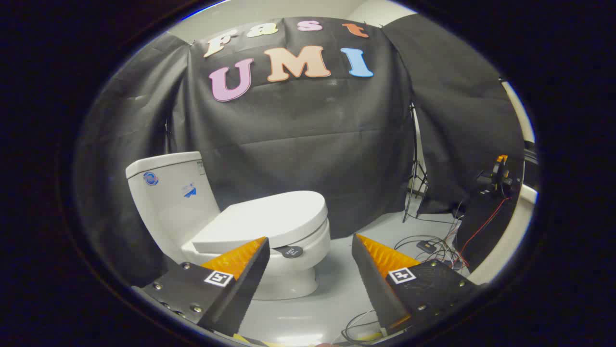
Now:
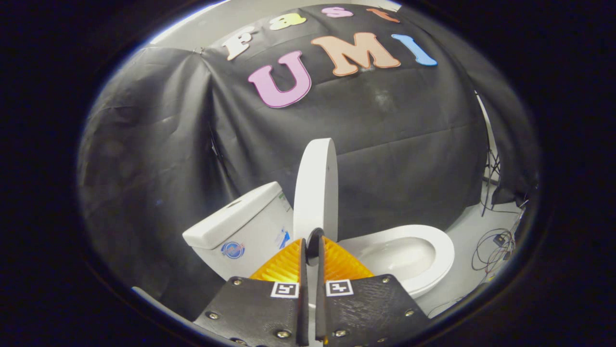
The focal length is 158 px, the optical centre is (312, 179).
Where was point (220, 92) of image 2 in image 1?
[186, 82]
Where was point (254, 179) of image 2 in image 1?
hidden
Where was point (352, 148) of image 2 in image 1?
[265, 139]
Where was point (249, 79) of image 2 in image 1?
[210, 76]
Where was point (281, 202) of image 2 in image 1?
[198, 166]
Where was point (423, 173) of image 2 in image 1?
[325, 166]
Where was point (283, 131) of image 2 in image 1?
[219, 120]
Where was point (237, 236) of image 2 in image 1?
[156, 171]
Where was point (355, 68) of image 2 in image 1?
[286, 76]
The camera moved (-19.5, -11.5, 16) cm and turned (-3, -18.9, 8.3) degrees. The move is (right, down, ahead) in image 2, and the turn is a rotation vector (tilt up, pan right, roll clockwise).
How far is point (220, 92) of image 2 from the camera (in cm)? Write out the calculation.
In image 1: (186, 82)
Lens distortion: too large to triangulate
Depth ≈ 63.2 cm
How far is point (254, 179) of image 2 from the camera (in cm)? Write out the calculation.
In image 1: hidden, so can't triangulate
Depth ≈ 74.6 cm
